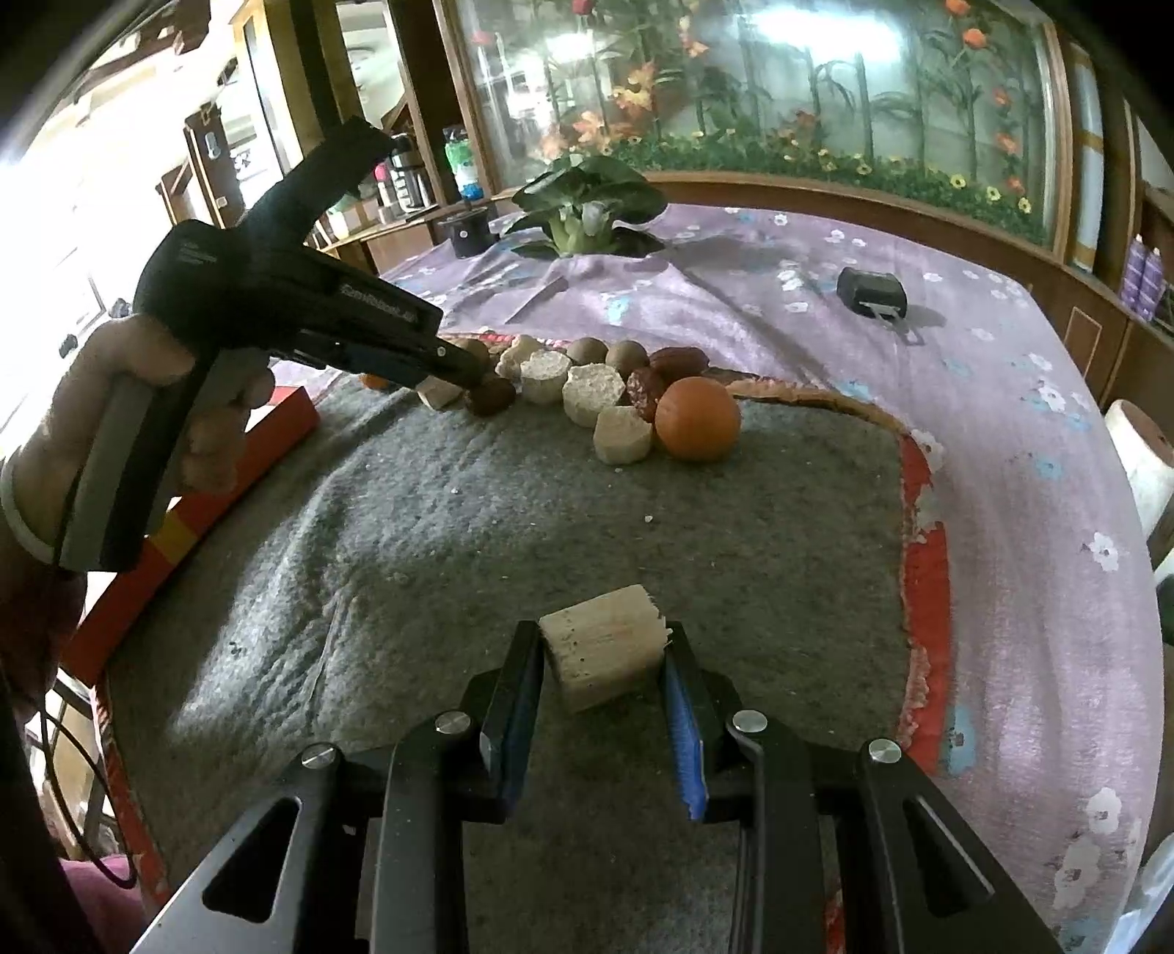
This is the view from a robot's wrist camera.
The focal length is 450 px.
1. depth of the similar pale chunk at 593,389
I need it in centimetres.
Close to 20.8 centimetres.
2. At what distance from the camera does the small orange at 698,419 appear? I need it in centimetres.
Estimated at 16.6 centimetres.
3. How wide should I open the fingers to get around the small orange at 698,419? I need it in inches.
That'd be about 1.3 inches.
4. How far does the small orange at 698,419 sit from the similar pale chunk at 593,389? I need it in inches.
Best guess: 2.5 inches.
